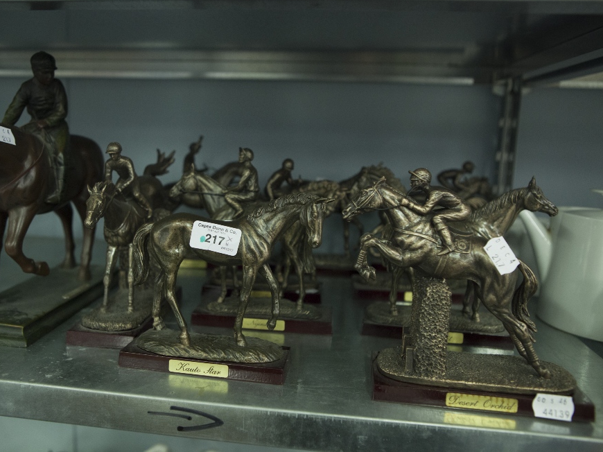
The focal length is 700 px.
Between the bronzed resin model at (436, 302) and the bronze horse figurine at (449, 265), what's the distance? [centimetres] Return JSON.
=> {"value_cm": 2.9}
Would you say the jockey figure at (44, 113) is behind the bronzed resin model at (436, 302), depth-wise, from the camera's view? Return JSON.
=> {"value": true}
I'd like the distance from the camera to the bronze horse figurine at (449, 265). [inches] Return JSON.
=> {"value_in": 18.3}
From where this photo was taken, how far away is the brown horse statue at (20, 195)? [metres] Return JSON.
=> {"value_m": 0.586}
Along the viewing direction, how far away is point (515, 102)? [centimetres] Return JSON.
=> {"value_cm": 75.1}
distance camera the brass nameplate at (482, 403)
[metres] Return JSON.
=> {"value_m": 0.457}
